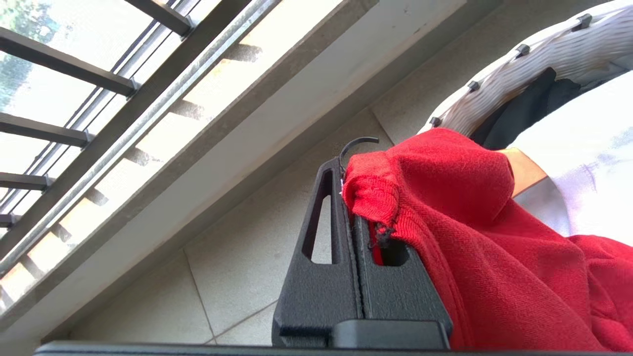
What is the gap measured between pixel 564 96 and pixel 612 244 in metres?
0.147

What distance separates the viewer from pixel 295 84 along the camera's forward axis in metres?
0.482

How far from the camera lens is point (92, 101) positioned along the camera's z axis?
1.614 feet

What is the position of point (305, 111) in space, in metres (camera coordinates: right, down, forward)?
(-0.016, -0.123, 0.567)

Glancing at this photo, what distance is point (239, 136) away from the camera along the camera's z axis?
1.736 ft

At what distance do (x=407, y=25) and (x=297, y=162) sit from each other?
347mm

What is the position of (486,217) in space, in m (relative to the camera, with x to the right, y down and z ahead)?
(0.081, 0.017, 0.150)

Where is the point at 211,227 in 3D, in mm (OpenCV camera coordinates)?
(-258, 114, 803)

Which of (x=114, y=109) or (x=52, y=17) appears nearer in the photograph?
(x=52, y=17)

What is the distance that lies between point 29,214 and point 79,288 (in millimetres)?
274

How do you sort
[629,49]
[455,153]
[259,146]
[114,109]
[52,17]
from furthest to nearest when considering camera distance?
1. [259,146]
2. [114,109]
3. [52,17]
4. [629,49]
5. [455,153]

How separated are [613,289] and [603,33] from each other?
17.6 cm

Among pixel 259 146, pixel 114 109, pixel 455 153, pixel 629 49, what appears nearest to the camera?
pixel 455 153

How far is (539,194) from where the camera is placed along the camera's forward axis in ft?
0.747

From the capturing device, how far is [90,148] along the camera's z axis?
0.511m

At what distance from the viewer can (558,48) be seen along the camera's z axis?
0.234 meters

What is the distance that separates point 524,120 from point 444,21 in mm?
338

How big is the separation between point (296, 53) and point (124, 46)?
9.78 inches

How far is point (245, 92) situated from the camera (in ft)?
1.452

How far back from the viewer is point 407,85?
0.623 metres

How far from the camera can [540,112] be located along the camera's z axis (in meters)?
0.272

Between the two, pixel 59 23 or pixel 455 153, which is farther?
pixel 59 23

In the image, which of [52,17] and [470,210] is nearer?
[470,210]
